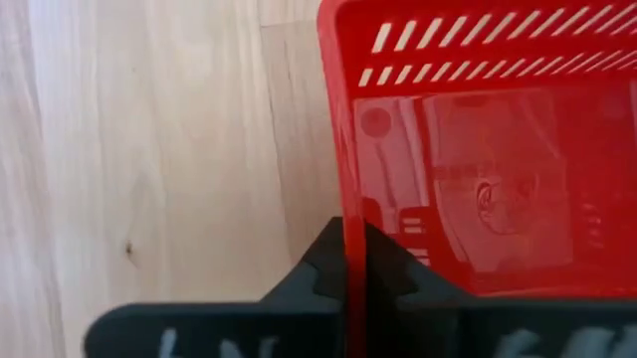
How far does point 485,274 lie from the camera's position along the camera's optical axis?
0.136 m

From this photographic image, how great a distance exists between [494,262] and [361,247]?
0.087 m

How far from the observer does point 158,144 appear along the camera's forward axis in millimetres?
132

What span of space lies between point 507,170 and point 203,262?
0.133 m

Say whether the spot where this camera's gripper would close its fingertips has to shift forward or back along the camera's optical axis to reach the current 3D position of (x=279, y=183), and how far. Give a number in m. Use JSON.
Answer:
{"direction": "forward", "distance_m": 0.023}

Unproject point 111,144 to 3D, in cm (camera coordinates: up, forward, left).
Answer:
(1.4, 13.1, 8.4)

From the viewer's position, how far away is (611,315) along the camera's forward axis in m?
0.035

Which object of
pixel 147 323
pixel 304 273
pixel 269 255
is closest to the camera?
pixel 147 323

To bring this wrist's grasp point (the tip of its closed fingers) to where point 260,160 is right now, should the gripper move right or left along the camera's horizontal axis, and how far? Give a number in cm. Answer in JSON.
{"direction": "left", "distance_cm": 3.4}

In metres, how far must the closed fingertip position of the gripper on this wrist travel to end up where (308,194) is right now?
0.030

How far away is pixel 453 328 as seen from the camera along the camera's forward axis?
0.040 metres

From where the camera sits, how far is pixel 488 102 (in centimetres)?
14.1

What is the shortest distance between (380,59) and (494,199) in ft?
0.253

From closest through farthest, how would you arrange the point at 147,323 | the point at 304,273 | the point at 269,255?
1. the point at 147,323
2. the point at 304,273
3. the point at 269,255

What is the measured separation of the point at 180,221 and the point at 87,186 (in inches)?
1.60

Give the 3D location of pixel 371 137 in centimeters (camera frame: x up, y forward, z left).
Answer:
(1.8, 13.8, -2.3)

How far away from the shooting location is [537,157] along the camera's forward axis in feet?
0.459

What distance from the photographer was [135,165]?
0.131 meters

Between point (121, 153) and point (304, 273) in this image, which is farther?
point (121, 153)

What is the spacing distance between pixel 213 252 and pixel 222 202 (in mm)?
20

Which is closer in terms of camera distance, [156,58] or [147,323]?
[147,323]

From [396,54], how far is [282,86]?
4.7 cm

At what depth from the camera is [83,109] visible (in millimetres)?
132

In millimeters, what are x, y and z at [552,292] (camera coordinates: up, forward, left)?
(-48, 135, -99)

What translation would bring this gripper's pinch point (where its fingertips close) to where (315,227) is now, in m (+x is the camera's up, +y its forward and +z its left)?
(-0.001, 0.022, 0.012)

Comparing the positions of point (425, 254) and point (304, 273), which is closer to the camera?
point (304, 273)

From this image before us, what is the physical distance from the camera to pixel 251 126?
133 mm
